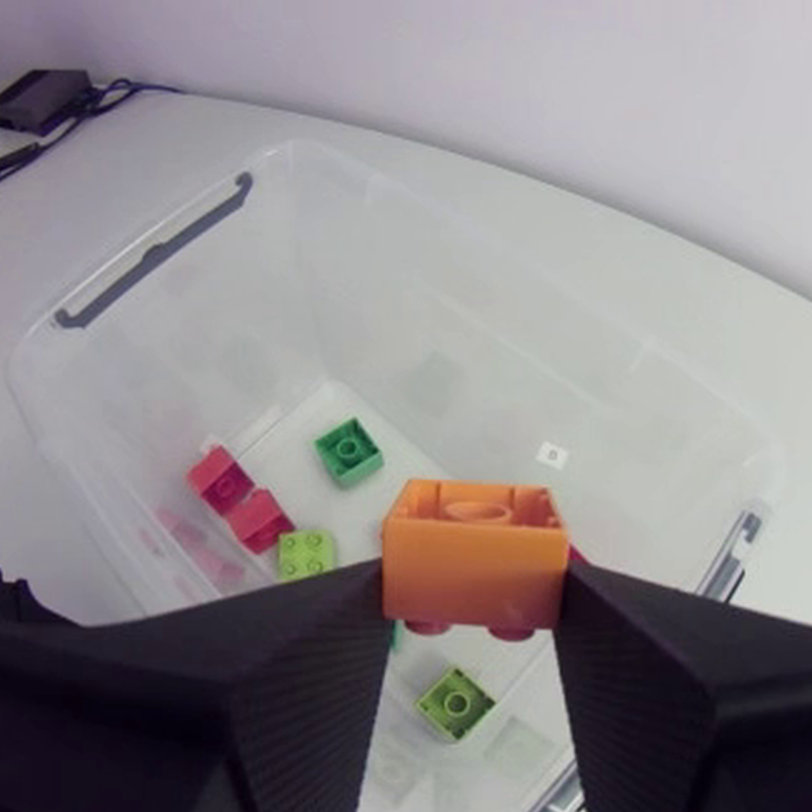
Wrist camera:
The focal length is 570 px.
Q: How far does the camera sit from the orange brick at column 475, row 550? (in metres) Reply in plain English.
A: From the lens, the orange brick at column 475, row 550 is about 0.091 metres away.
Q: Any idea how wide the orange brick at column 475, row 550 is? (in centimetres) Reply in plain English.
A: The orange brick at column 475, row 550 is approximately 3.0 centimetres in width.
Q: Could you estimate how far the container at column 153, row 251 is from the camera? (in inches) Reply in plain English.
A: The range from the camera to the container at column 153, row 251 is 9.1 inches.
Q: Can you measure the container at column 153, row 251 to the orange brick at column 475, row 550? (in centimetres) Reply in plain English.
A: Measured in 3D, the distance from the container at column 153, row 251 to the orange brick at column 475, row 550 is 23.3 centimetres.
